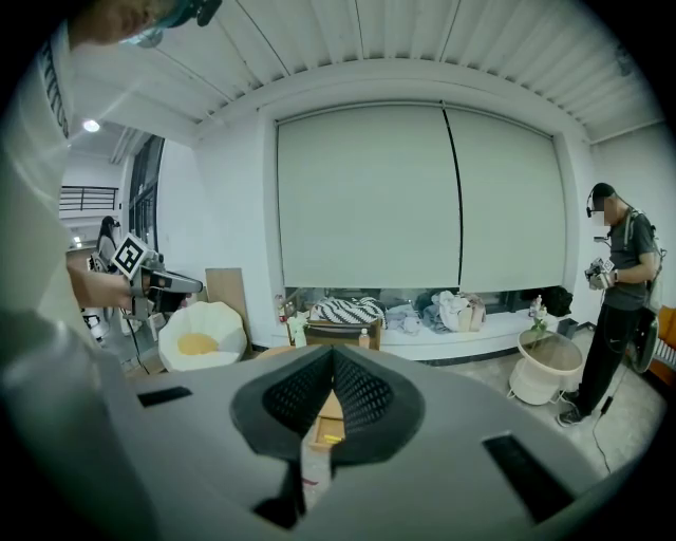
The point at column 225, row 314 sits 1.48 m from the camera.
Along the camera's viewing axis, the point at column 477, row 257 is 1.23 m out.
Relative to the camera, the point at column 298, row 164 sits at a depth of 1.40 m.
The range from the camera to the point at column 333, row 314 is 1.04 m.
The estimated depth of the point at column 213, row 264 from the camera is 1.57 m.
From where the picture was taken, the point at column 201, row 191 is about 1.45 m away.
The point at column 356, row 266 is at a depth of 1.47 m.
